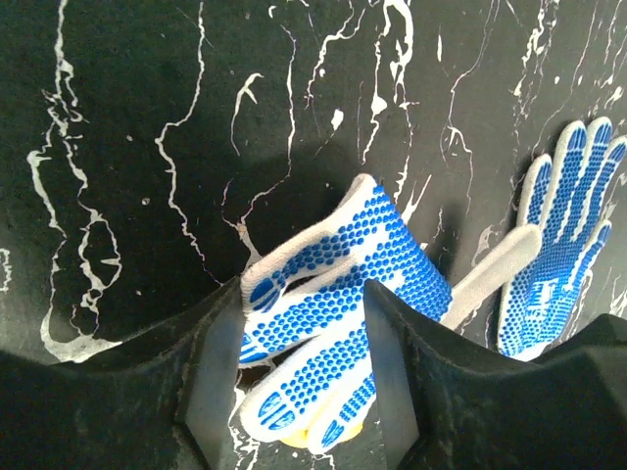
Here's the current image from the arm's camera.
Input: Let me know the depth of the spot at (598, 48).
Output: roughly 230 mm
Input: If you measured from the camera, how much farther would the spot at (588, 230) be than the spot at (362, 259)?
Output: roughly 149 mm
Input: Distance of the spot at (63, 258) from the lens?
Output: roughly 115 mm
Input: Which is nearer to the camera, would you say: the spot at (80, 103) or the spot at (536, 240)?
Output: the spot at (80, 103)
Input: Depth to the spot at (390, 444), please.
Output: roughly 96 mm
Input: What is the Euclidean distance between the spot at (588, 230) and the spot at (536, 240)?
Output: roughly 112 mm
